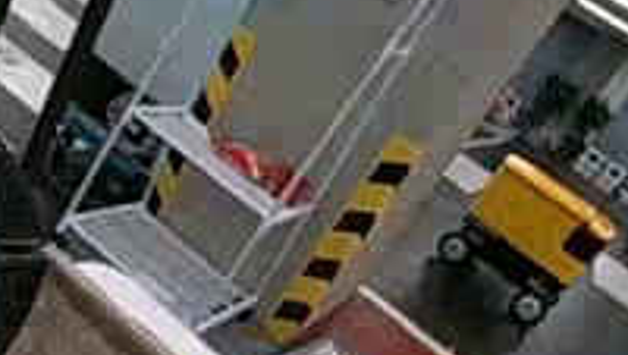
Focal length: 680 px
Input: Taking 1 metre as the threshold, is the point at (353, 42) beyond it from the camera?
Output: Yes.
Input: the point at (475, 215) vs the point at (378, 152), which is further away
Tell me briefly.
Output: Farther: the point at (475, 215)
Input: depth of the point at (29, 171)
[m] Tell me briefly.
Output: It's roughly 1.99 metres from the lens.
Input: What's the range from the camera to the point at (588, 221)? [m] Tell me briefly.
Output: Approximately 3.77 metres.
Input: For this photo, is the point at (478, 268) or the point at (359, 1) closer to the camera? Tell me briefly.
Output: The point at (359, 1) is closer to the camera.
